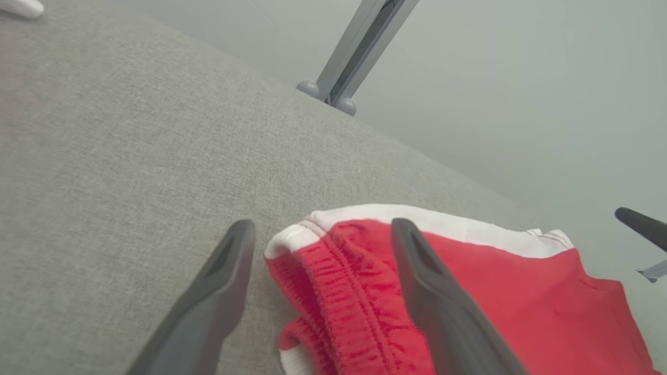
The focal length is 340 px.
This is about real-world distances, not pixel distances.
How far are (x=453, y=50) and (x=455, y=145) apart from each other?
0.194m

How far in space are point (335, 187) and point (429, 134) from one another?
474mm

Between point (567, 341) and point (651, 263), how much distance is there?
96.8cm

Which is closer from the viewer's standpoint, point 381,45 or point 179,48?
point 179,48

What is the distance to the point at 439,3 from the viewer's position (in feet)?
1.604

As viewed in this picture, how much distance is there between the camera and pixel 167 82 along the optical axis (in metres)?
0.212

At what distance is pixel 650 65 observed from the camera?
1.769 feet

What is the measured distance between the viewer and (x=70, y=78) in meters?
0.173

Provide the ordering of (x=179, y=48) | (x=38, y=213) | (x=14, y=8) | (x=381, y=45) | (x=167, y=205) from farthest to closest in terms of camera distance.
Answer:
(x=381, y=45) → (x=179, y=48) → (x=14, y=8) → (x=167, y=205) → (x=38, y=213)

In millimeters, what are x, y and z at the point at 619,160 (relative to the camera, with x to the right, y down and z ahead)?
(568, -54, 676)

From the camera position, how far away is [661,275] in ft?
2.890

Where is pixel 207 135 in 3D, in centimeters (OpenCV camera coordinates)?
(-7.3, -3.0, 19.7)

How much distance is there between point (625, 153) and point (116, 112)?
842mm

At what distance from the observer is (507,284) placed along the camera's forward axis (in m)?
0.226

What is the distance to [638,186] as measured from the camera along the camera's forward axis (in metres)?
0.725

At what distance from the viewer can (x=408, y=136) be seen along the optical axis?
65.6cm

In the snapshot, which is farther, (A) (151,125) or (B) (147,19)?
(B) (147,19)

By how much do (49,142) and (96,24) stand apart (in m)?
0.119

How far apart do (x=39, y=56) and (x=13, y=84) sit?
0.092 feet

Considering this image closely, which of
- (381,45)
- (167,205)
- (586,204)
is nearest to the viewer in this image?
(167,205)

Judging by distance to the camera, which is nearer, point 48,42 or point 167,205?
point 167,205

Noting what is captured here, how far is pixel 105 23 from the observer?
22.3 centimetres

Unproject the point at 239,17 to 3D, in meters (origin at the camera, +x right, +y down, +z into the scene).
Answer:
(-0.139, -0.251, 0.497)
